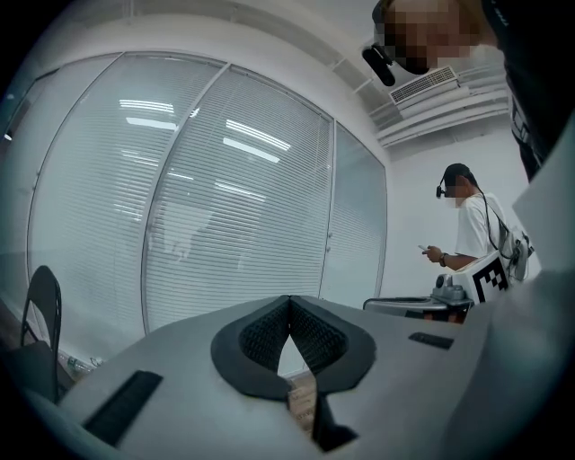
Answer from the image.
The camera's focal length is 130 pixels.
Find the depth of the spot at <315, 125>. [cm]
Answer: 106.1 centimetres
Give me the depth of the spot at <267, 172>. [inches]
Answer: 32.5 inches
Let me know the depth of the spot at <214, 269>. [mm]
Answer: 663 millimetres
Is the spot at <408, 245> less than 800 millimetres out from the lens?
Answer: no
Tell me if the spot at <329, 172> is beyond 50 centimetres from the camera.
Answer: yes
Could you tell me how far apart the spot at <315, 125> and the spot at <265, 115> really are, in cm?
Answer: 49.9 centimetres
